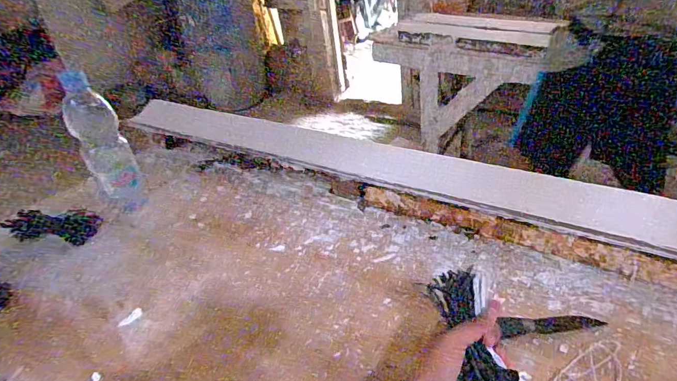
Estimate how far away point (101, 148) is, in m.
0.620
